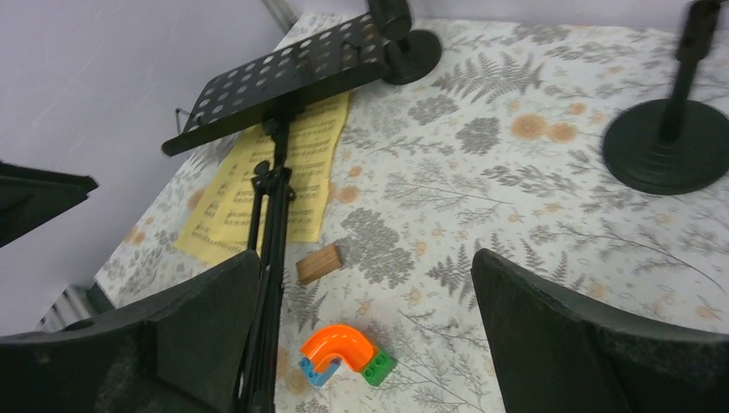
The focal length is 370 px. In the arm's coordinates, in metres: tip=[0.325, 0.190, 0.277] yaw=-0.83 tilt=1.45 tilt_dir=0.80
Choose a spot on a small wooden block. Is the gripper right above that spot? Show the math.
Small wooden block: at (322, 261)
Spot straight below the gripper: (484, 366)
Gap right in the picture ≈ -0.178 m
Gap up in the picture ≈ 0.134 m
Picture right, in the arm's axes = (cos(yaw), sin(yaw)) = (cos(-0.83), sin(-0.83)) = (0.675, -0.738)
Picture up, in the arm's axes = (-sin(yaw), cos(yaw)) = (0.738, 0.675)
Move = gap right × picture right + gap up × picture up = -0.178 × (0.675, -0.738) + 0.134 × (0.738, 0.675) = (-0.021, 0.222) m
New position = tip + move = (0.325, 0.190) + (-0.021, 0.222) = (0.304, 0.412) m
Length of the move = √((-0.021)² + 0.222²) = 0.223 m
Lined up (within 0.02 m)? 0.223 ≥ 0.02, so no
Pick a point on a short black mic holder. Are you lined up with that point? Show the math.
Short black mic holder: at (666, 137)
Spot straight below the gripper: (484, 366)
Gap right in the picture ≈ 0.213 m
Gap up in the picture ≈ 0.191 m
Picture right, in the arm's axes = (cos(yaw), sin(yaw)) = (cos(-0.83), sin(-0.83)) = (0.675, -0.738)
Picture up, in the arm's axes = (-sin(yaw), cos(yaw)) = (0.738, 0.675)
Move = gap right × picture right + gap up × picture up = 0.213 × (0.675, -0.738) + 0.191 × (0.738, 0.675) = (0.285, -0.028) m
New position = tip + move = (0.325, 0.190) + (0.285, -0.028) = (0.610, 0.162) m
Length of the move = √(0.285² + (-0.028)²) = 0.286 m
Lined up (within 0.02 m)? 0.286 ≥ 0.02, so no
